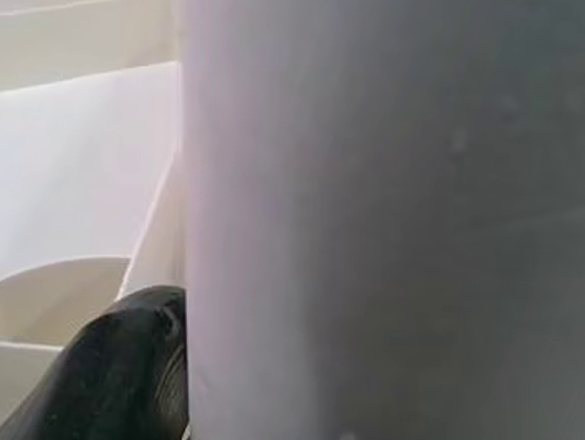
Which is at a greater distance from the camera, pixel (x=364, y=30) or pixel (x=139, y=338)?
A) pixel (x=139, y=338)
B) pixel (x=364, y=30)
A
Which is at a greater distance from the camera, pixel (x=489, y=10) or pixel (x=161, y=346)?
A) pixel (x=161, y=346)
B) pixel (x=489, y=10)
A
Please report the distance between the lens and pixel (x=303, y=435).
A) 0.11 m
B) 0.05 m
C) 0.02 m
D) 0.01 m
B
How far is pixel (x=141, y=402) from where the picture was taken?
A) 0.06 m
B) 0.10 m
A
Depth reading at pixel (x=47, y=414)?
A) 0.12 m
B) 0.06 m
B
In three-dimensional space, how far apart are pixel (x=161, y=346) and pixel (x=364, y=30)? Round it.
0.04 m
